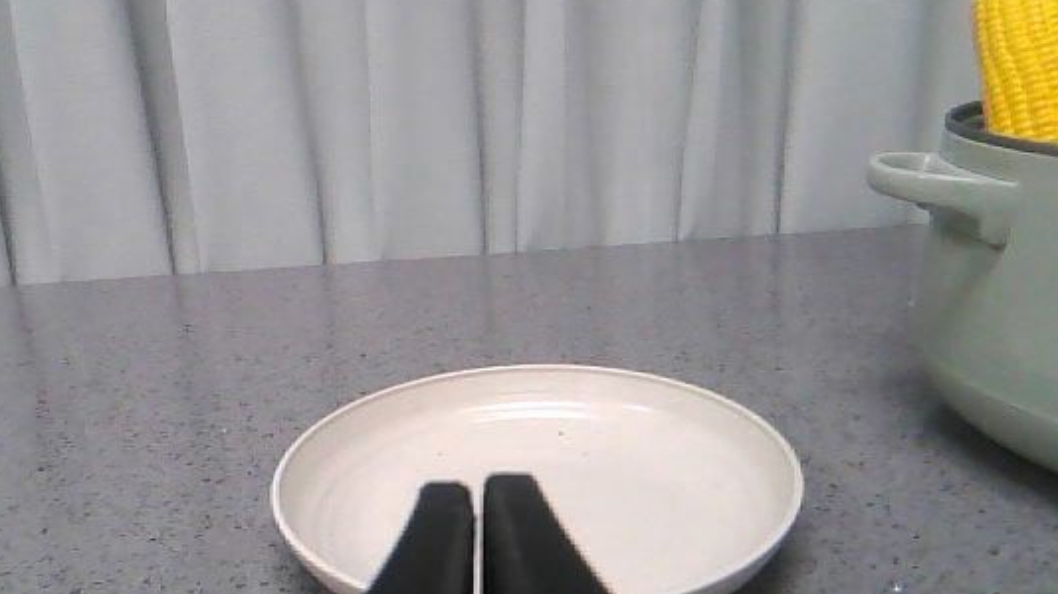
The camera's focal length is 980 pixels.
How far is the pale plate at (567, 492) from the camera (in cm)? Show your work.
Real size ≈ 19.4 cm
Edge pixels: (277, 467), (797, 512)
Size in the image = √((797 − 277)² + (512 − 467)²) = 522 px
Distance from the camera = focal length × real size ÷ size in the image = 980 × 19.4 ÷ 522 = 36.4 cm
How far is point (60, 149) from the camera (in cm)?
74.7
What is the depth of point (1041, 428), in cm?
37.0
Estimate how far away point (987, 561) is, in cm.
34.9
